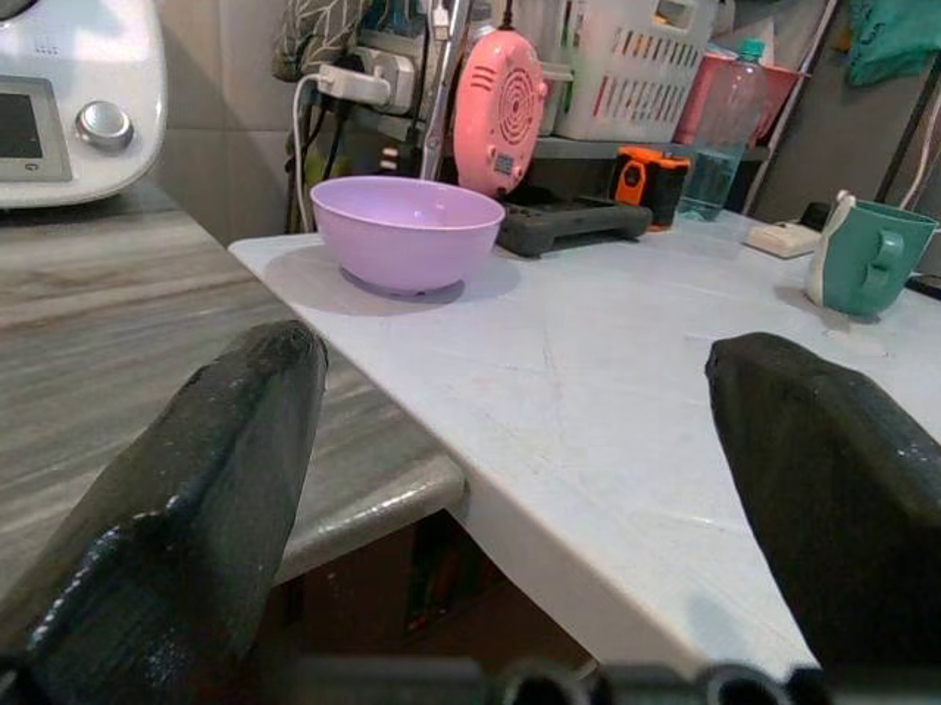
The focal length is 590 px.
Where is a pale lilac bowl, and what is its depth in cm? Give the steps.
Position in the image: (409, 235)
Endpoints: (321, 234), (496, 234)
Size in pixels = 496 − 321 = 175 px
Actual size ≈ 12.6 cm
Distance from the camera = focal length × actual size / size in pixels = 590 × 12.6 / 175 = 42.5 cm
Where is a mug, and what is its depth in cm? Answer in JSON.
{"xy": [871, 248], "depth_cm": 51.7}
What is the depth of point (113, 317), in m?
0.35
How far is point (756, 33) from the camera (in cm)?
96.6
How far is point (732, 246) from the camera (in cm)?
74.3
